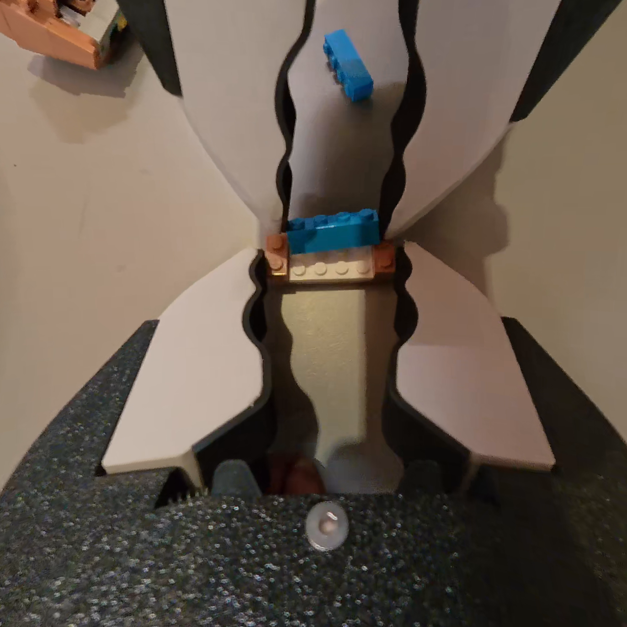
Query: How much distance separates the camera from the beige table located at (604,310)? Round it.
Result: About 14 centimetres
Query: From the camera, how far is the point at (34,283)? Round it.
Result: About 16 centimetres
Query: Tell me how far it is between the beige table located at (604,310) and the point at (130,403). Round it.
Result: About 16 centimetres
